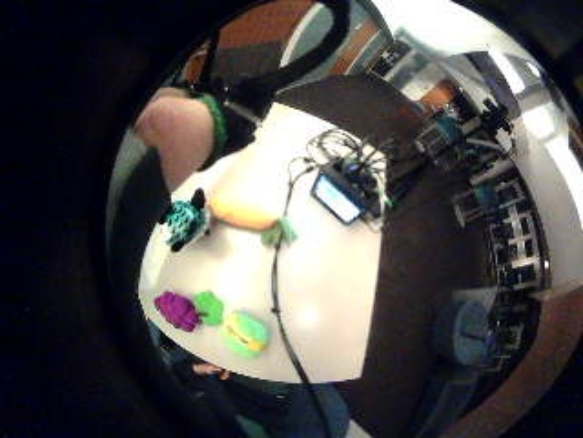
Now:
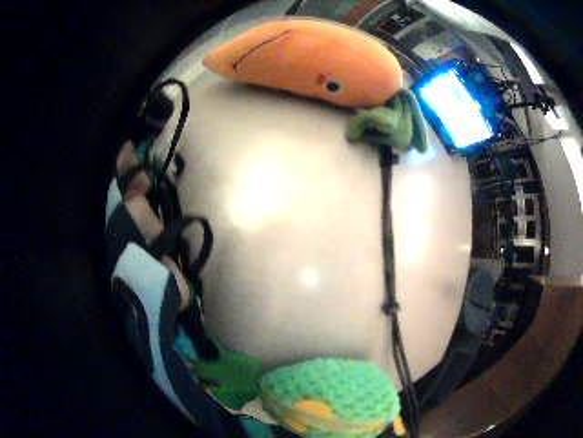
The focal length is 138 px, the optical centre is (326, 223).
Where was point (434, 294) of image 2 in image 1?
[308, 309]
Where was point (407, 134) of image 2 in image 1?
[278, 238]
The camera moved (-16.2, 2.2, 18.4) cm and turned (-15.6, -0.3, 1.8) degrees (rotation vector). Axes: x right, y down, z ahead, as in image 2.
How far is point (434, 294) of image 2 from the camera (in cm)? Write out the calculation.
In image 1: (308, 309)
Lens distortion: too large to triangulate
Depth by eye ≈ 12.4 cm
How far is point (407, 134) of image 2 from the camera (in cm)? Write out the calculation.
In image 1: (278, 238)
Lens distortion: too large to triangulate
Depth by eye ≈ 8.5 cm
